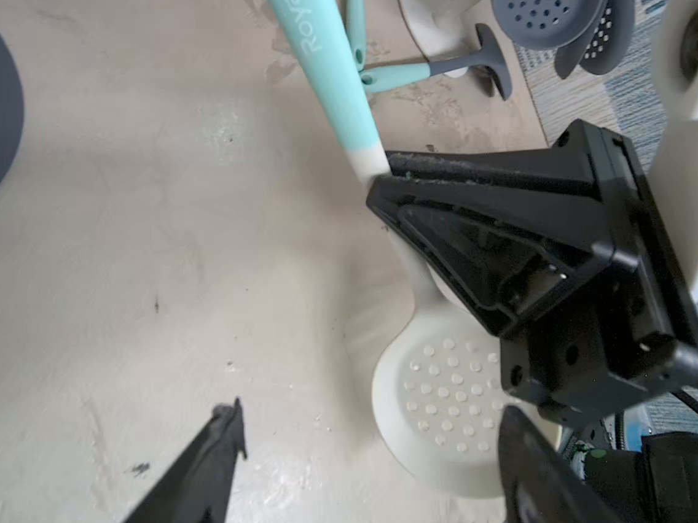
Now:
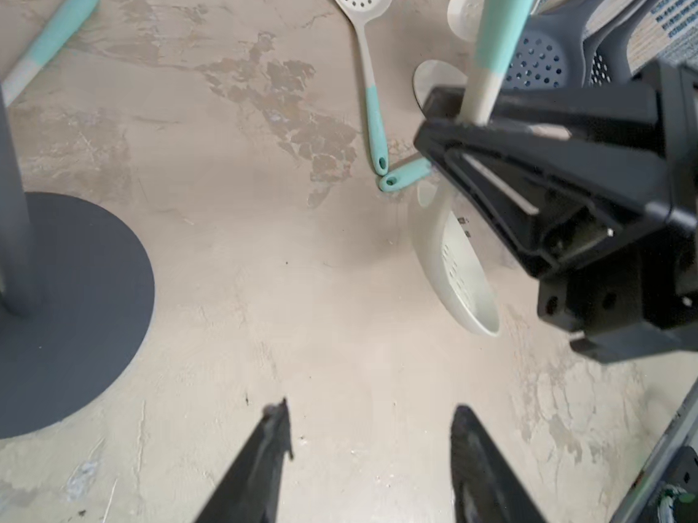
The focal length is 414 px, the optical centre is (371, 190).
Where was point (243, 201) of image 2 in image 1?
[179, 42]
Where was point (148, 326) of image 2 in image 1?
[5, 175]
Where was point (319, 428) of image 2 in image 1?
[253, 354]
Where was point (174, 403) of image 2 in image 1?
[38, 295]
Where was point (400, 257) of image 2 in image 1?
hidden
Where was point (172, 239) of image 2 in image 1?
[63, 59]
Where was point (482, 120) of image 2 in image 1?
moved
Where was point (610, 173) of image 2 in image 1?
moved
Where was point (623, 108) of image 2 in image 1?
moved
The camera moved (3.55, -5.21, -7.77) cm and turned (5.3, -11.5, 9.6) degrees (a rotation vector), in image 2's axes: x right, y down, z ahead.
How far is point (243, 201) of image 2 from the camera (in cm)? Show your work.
Same point in image 1: (179, 42)
Lens distortion: small, but non-square pixels can throw off triangulation
Estimated depth ≈ 35.4 cm
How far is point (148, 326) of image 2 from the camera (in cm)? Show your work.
Same point in image 1: (5, 175)
Lens distortion: small, but non-square pixels can throw off triangulation
Estimated depth ≈ 27.8 cm
